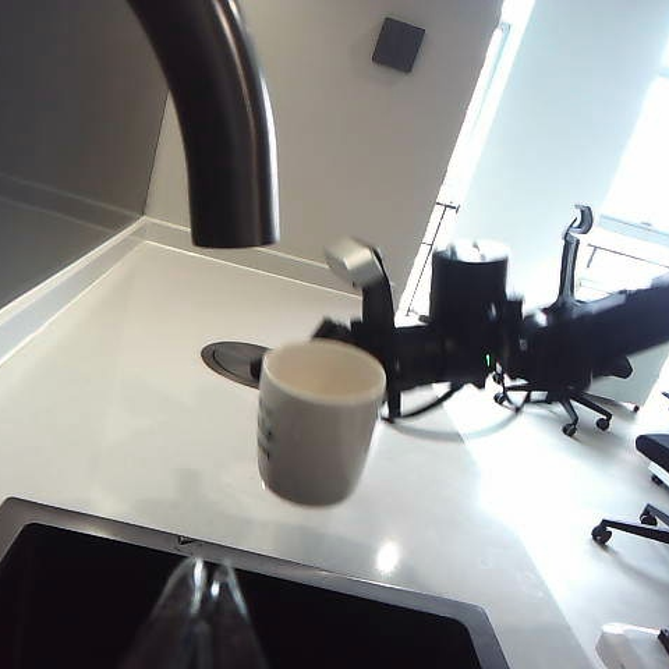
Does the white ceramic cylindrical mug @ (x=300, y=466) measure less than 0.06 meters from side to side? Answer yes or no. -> no
